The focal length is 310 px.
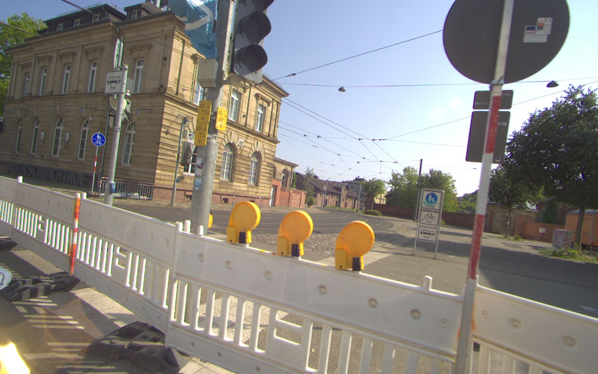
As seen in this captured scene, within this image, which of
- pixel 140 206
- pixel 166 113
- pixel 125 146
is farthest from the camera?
pixel 125 146

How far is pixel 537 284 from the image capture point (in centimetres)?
785

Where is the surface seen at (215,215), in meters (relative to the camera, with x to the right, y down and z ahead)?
(-0.83, 0.19, 2.98)

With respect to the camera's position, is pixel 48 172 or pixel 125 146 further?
pixel 48 172

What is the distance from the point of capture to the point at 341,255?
800 centimetres

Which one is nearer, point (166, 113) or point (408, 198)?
point (166, 113)

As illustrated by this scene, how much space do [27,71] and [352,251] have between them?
104ft

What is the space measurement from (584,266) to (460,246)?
4.83 m

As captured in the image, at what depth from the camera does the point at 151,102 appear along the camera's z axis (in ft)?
59.1

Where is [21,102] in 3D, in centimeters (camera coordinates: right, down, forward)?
(-2312, -740, 2552)

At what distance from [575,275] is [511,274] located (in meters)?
3.39

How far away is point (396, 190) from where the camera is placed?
59.4 m

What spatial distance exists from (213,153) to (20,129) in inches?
1328

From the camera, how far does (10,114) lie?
2632cm

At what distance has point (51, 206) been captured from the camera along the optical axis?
4149 millimetres

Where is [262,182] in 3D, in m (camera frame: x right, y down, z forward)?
(-3.32, -1.09, 26.96)

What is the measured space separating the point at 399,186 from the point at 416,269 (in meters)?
53.9

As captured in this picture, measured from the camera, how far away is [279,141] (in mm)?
28147

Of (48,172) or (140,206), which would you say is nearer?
(140,206)

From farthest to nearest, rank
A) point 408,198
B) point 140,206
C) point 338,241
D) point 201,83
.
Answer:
point 408,198, point 140,206, point 338,241, point 201,83

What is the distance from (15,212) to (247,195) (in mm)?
20245

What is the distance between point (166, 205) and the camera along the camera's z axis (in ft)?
52.6

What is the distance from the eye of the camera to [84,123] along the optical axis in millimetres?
21013
